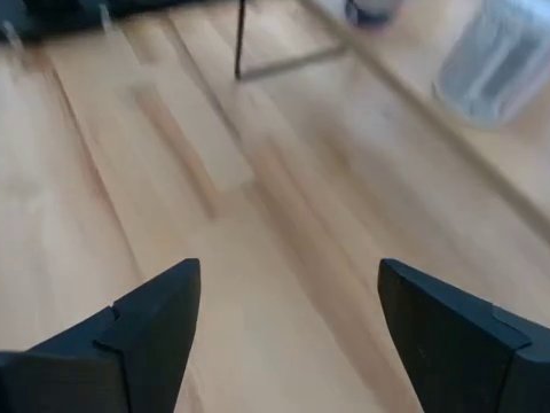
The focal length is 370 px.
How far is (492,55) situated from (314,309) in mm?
208

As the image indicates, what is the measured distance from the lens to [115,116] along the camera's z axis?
38.6cm

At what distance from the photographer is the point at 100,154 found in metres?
0.355

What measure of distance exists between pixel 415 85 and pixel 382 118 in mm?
207

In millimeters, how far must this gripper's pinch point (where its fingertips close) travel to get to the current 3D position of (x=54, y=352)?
67

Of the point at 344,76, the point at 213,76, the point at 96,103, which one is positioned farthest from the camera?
the point at 344,76

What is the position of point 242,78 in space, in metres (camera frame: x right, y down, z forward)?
(-0.040, -0.153, 0.446)

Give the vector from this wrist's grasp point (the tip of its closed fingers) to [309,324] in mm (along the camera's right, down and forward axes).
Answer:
(22, 73, 184)

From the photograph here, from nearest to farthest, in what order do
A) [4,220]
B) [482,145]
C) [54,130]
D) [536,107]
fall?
[482,145]
[536,107]
[4,220]
[54,130]

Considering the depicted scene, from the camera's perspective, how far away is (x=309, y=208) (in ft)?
1.167

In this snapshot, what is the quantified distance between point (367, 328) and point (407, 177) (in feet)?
0.566

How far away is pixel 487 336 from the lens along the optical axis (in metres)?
0.065

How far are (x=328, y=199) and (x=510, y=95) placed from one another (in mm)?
185

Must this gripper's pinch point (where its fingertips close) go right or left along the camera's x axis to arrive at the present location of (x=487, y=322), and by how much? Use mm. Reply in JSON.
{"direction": "right", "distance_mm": 33}

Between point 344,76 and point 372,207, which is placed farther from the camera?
point 344,76

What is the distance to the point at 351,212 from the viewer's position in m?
0.359

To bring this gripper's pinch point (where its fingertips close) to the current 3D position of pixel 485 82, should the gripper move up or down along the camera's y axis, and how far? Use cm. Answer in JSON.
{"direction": "up", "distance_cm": 8.5}

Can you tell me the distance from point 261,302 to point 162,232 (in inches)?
4.14

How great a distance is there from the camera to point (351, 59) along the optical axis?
500 mm

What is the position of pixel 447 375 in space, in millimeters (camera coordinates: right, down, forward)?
(35, 34, 76)

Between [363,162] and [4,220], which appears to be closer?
[4,220]

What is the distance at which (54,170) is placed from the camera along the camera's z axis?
33.8cm

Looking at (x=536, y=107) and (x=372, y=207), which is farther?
(x=372, y=207)

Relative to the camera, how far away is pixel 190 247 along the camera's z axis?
0.315 m

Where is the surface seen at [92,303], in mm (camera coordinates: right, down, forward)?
(-140, 74, 277)

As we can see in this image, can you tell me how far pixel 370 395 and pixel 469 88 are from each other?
214 millimetres

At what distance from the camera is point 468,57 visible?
205 mm
